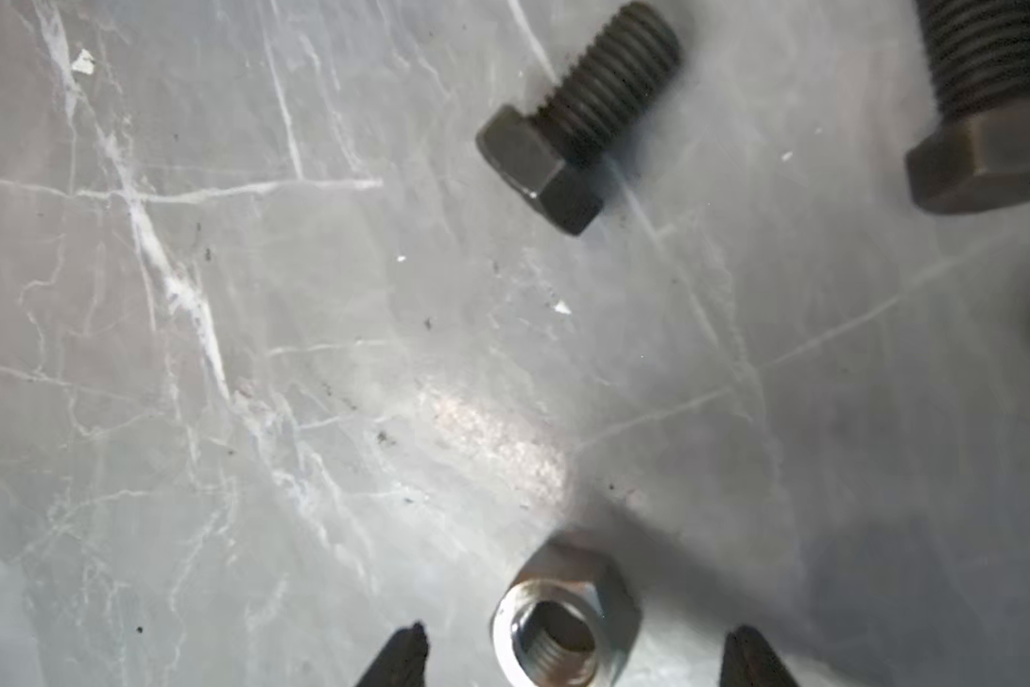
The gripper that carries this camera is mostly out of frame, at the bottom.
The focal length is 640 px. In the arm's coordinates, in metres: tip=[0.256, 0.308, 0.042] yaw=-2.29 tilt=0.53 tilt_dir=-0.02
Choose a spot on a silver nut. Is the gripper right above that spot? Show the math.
Silver nut: at (567, 644)
Going straight down, the gripper lands at: (601, 604)
Offset right in the image ≈ -0.009 m
Offset up in the image ≈ -0.013 m
Image right, in the arm's axes = (cos(yaw), sin(yaw)) = (cos(-2.29), sin(-2.29)) = (-0.659, -0.752)
Image up, in the arm's axes = (-sin(yaw), cos(yaw)) = (0.752, -0.659)
Move = offset right × image right + offset up × image up = -0.009 × (-0.659, -0.752) + (-0.013) × (0.752, -0.659) = (-0.004, 0.015) m
New position = tip + move = (0.256, 0.308) + (-0.004, 0.015) = (0.252, 0.323) m
Length of the move = √((-0.004)² + 0.015²) = 0.016 m
Lined up (within 0.02 m)? 0.016 < 0.02, so yes
